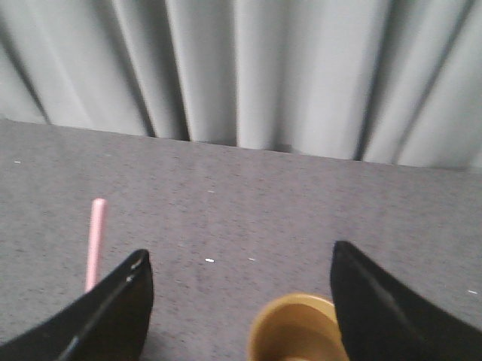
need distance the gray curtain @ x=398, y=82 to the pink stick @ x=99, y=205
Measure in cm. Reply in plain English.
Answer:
The estimated distance from the pink stick @ x=99, y=205 to the gray curtain @ x=398, y=82 is 37.8cm.
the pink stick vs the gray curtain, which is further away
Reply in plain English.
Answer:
Between the gray curtain and the pink stick, the one that lies farther from the camera is the gray curtain.
